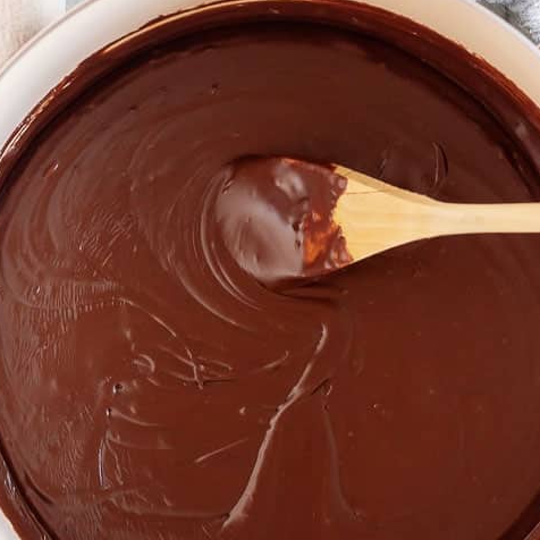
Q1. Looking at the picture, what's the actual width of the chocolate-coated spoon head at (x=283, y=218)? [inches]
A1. I'd say 1.8 in.

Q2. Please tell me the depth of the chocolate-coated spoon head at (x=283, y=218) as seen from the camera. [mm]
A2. Roughly 551 mm from the viewpoint.

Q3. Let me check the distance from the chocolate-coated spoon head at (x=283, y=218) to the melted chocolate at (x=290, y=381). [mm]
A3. They're about 57 mm apart.

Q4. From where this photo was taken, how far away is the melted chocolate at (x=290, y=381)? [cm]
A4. The depth is 57.2 cm.

